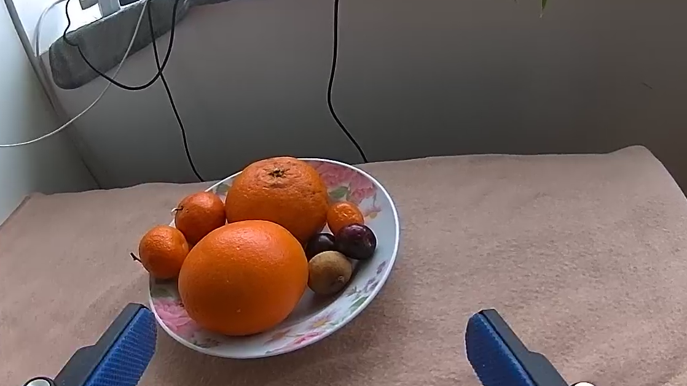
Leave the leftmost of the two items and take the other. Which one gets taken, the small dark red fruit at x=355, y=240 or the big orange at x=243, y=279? The small dark red fruit.
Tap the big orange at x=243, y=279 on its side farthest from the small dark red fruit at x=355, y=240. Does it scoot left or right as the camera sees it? Right.
